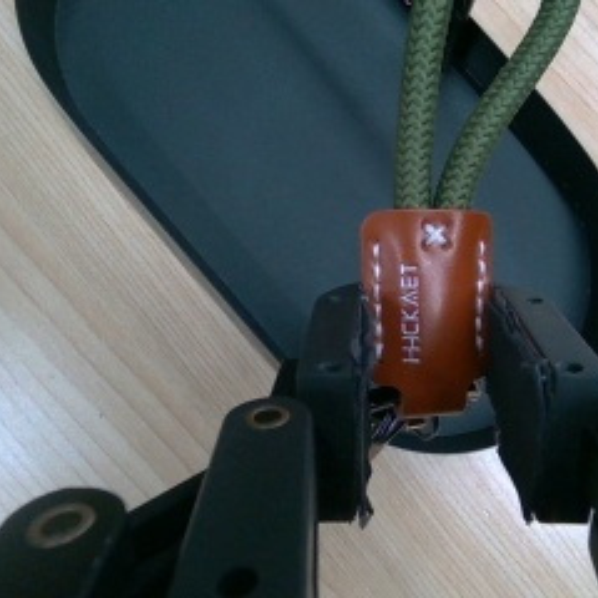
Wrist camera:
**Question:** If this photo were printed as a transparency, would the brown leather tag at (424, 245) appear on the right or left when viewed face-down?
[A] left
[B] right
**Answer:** [A]

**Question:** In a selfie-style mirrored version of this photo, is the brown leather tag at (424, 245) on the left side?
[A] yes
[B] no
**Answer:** [A]

